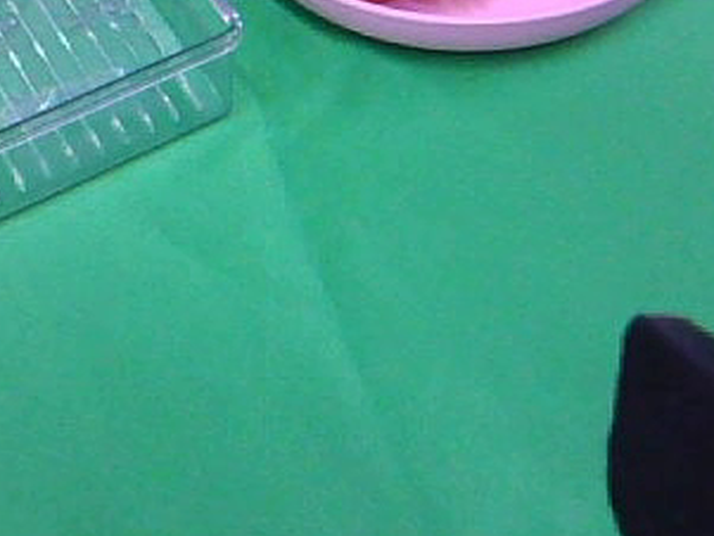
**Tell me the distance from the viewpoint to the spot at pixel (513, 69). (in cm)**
47

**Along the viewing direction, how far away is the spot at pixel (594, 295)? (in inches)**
17

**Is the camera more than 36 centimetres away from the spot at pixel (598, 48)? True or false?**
True.

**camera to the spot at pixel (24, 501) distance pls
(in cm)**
37

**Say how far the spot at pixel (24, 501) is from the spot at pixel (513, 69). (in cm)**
25

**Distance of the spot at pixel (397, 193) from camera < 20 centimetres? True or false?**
False.

